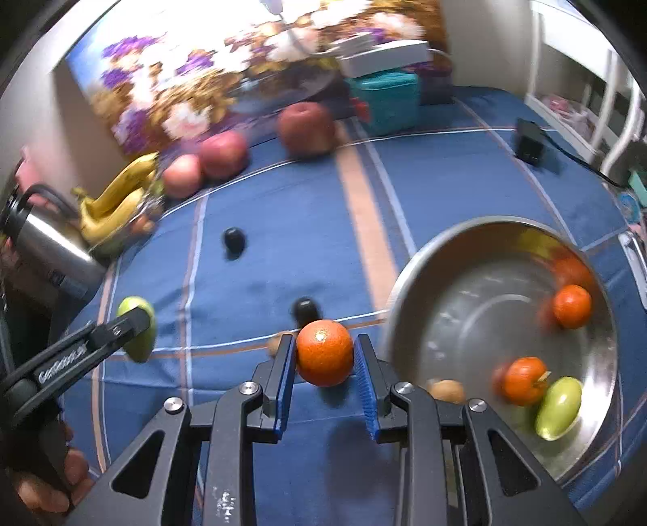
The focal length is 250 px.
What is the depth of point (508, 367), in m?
0.146
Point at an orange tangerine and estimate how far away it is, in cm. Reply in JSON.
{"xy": [324, 351], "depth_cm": 11.7}
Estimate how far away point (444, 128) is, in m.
0.272
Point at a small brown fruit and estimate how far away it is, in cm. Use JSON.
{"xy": [447, 390], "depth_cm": 13.9}
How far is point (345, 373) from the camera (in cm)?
12.1
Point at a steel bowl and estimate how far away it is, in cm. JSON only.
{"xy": [409, 295], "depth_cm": 16.5}
